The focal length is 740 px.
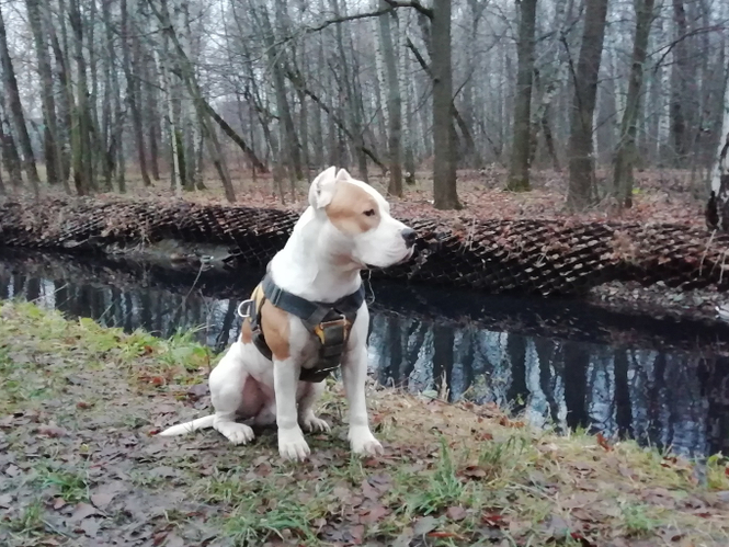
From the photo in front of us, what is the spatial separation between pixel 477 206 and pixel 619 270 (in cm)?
476

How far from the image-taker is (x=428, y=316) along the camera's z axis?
1210 centimetres

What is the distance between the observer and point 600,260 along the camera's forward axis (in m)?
12.3

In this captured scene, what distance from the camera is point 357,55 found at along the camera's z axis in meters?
28.3

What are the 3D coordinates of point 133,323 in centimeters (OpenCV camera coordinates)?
(-363, 79, 1159)

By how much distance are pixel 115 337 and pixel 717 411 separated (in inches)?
242

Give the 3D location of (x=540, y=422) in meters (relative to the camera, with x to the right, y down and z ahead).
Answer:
(1.71, 1.44, 7.13)

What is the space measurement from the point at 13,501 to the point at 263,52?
34.0ft

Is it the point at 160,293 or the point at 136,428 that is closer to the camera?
the point at 136,428

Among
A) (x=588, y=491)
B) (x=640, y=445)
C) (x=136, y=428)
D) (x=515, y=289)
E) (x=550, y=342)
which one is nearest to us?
(x=588, y=491)

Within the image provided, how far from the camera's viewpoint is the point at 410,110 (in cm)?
3037

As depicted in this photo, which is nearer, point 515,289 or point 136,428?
point 136,428

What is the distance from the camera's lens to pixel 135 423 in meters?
4.74

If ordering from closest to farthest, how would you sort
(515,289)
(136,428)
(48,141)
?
(136,428), (515,289), (48,141)

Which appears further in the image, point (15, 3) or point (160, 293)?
point (15, 3)

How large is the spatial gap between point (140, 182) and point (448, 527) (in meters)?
29.0

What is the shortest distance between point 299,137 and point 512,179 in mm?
12642

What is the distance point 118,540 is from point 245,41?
18.0m

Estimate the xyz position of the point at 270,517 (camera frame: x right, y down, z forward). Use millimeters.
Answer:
(-436, 1133, 3410)

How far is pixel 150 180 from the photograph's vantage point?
30.0 m

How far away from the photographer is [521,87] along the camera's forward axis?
18.7m

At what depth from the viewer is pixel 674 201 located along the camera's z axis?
53.5 ft

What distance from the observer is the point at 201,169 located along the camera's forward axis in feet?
90.0
